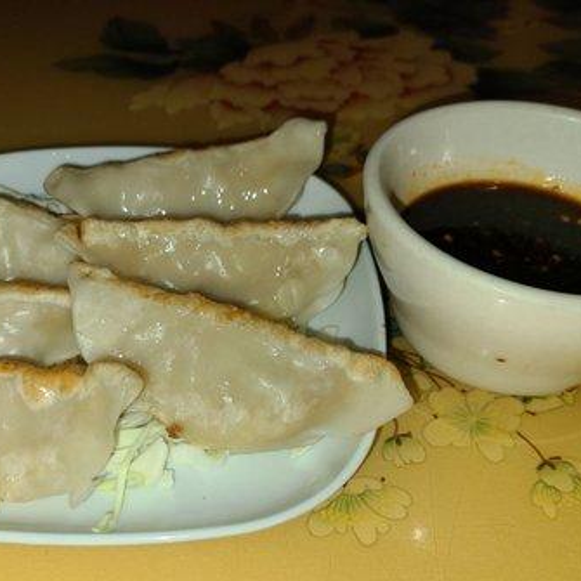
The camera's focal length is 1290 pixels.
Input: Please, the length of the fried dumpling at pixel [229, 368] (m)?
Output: Approximately 0.083m
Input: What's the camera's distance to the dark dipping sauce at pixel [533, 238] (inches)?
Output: Approximately 13.4in
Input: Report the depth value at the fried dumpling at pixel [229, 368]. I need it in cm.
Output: Approximately 32.0cm
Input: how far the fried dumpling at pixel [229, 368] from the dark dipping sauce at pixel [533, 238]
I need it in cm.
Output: Approximately 8.9cm
